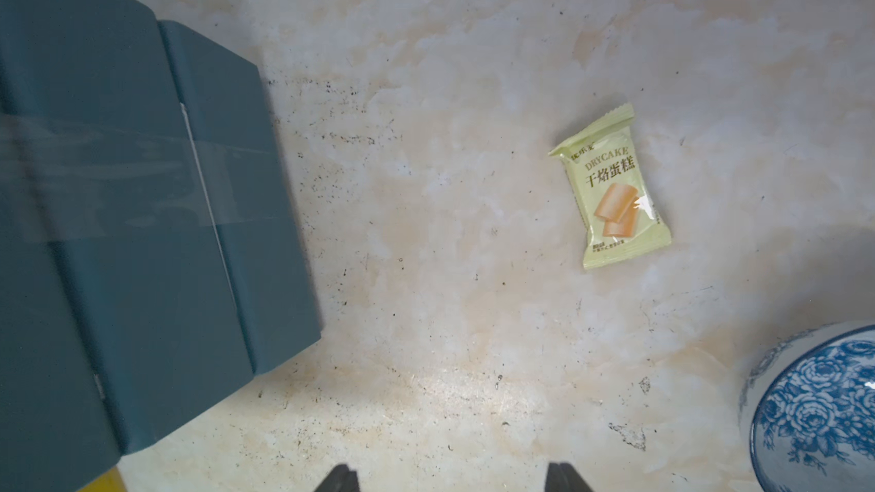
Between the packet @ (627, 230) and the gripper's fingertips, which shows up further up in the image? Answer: the packet @ (627, 230)
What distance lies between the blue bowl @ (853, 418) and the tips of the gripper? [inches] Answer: 10.4 in
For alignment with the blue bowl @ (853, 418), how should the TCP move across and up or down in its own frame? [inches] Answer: 9.3 in right / 3.2 in down
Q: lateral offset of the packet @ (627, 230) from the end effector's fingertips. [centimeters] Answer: 10.3 cm right
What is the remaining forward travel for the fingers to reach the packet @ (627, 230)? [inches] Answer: 5.7 in
